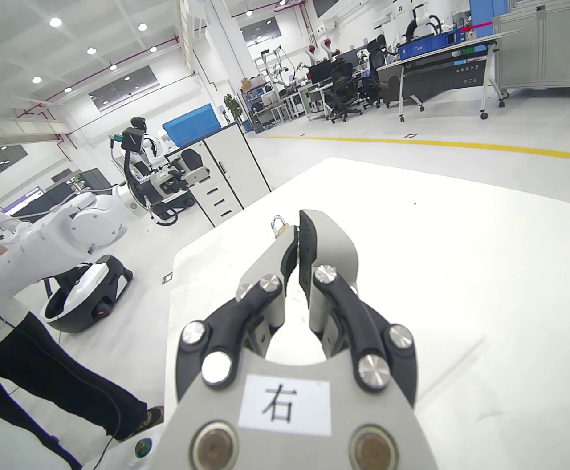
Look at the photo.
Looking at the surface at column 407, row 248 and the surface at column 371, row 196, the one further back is the surface at column 371, row 196.
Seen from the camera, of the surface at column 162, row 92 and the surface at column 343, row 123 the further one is the surface at column 162, row 92.
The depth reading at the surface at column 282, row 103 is 568 cm.
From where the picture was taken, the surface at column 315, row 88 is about 463 cm away.
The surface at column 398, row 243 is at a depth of 32 cm.
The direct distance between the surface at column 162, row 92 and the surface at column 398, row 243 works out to 747 cm.
